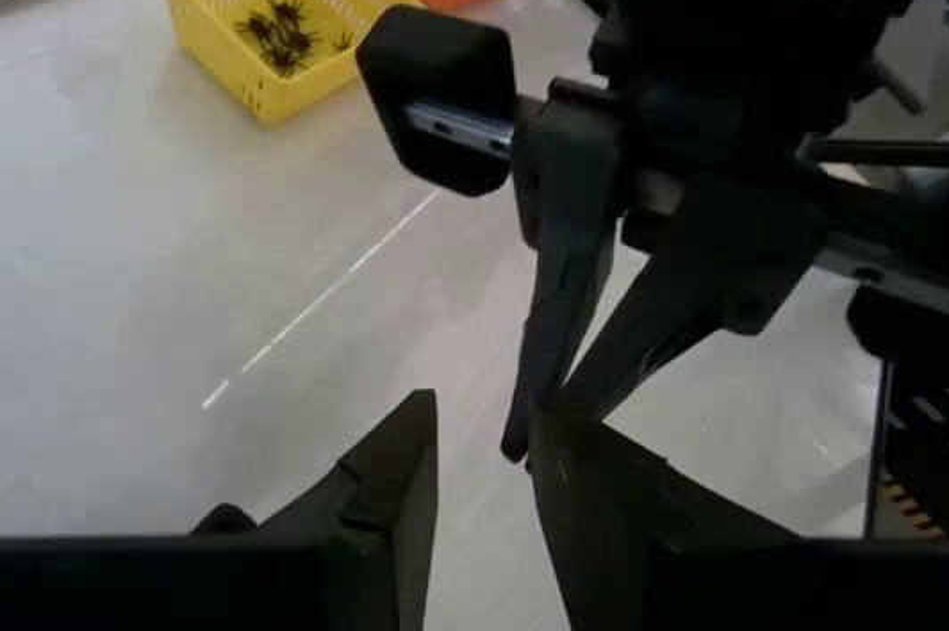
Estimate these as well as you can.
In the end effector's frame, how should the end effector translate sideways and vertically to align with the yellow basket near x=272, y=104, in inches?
left: 4.5, then up: 2.3
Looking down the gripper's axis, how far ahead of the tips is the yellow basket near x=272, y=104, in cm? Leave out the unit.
29.1
